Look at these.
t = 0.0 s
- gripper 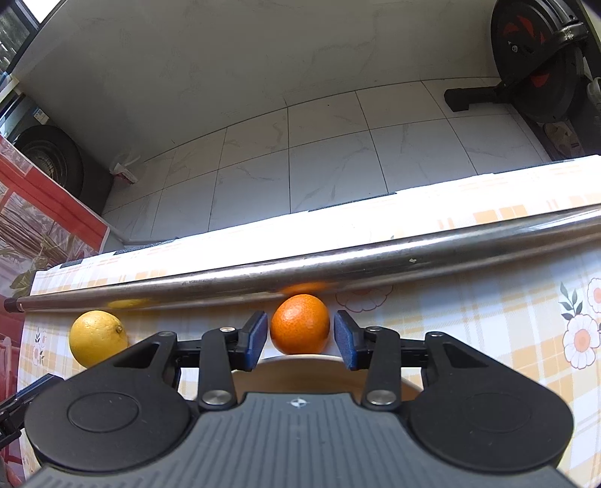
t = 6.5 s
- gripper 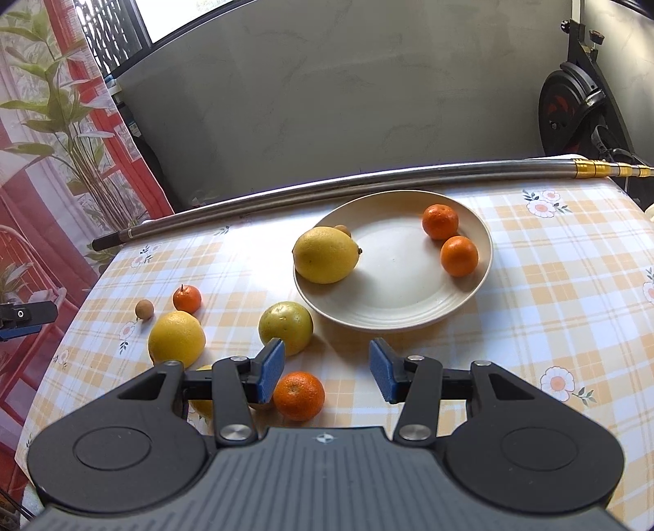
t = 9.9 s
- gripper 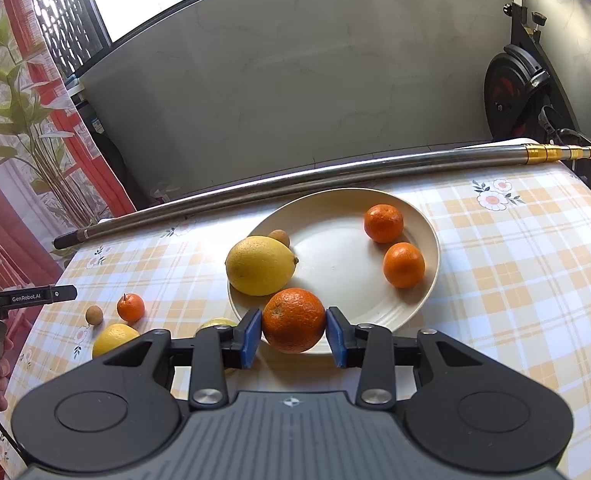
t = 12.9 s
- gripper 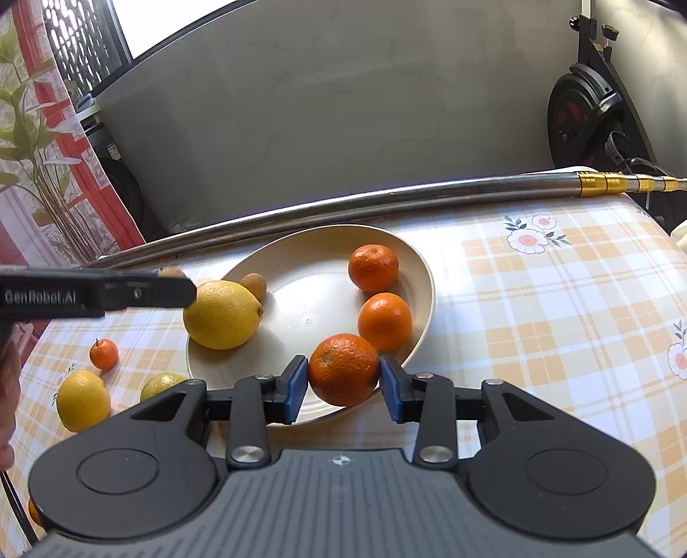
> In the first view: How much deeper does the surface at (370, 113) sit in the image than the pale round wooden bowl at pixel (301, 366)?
About 79.7 cm
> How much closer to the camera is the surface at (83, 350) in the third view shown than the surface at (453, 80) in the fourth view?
71.6 cm
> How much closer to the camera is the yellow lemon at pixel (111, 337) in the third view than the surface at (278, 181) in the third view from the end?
132.0 cm
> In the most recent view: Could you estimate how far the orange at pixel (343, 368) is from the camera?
About 12.5 cm
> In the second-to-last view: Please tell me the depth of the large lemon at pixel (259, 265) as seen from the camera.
About 23.8 cm
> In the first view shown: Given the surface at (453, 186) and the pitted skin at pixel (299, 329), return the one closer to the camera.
The pitted skin at pixel (299, 329)
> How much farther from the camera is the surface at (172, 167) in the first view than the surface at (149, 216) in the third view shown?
73.0 cm
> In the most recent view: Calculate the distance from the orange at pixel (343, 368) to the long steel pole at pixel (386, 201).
About 24.4 cm
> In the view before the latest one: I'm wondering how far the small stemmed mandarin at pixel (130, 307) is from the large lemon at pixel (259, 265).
About 17.4 cm
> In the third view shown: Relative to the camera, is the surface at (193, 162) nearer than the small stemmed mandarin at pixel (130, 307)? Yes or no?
No
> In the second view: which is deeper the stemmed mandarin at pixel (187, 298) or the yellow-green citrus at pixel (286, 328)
The stemmed mandarin
